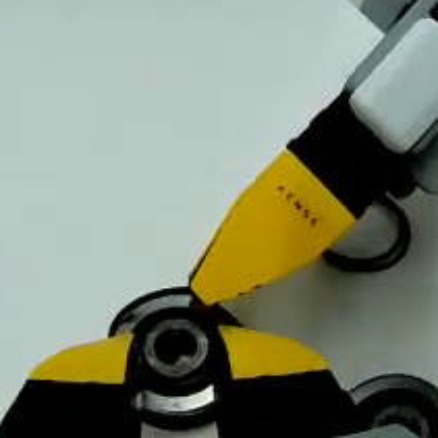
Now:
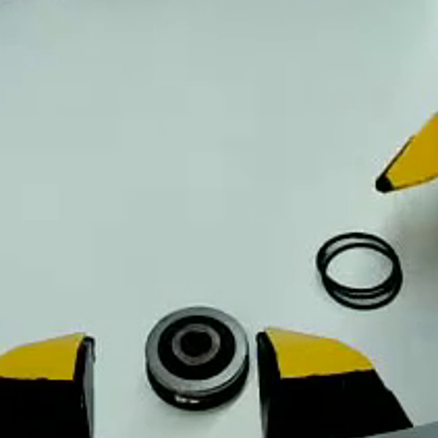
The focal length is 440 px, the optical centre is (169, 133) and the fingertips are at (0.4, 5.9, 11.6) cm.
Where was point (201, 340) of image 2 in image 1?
[182, 339]
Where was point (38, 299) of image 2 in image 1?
out of view
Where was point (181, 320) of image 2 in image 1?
[154, 316]
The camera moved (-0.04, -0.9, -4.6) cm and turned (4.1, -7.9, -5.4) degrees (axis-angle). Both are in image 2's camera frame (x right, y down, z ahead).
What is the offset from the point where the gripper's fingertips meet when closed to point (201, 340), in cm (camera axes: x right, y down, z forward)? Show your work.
Same point in image 1: (182, 339)
Lens distortion: large, but it mostly cancels out here
With the camera's turn undone = (182, 339) rotated by (-4.1, 7.9, 5.4) degrees = (223, 385)
Disparity in y = 385 - 340 = 45 px
Pixels from centre = 385 - 133 = 252 px
Depth = (focal length · move down - pixels from centre · move ahead) / disparity = (440 · (-0.9) - 252 · (-4.6)) / 45 = (-396 - (-1159.2)) / 45 = 763.2 / 45 = 17.0 cm
Right of the camera ≈ 1.3 cm
Down from the camera ≈ 8.7 cm
Offset = (right, down, depth) - fingertips = (1.3, 8.7, 17.0) - (0.4, 5.9, 11.6) = (0.9, 2.8, 5.4) cm
Between the fingers? no
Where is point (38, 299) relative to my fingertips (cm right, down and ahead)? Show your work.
Same point in image 1: out of view, so can't triangulate
Depth by eye ≈ 21.0 cm
Right of the camera ≈ -6.8 cm
Down from the camera ≈ 8.7 cm
Offset = (right, down, depth) - fingertips = (-6.8, 8.7, 21.0) - (0.4, 5.9, 11.6) = (-7.2, 2.8, 9.4) cm
Between the fingers? no
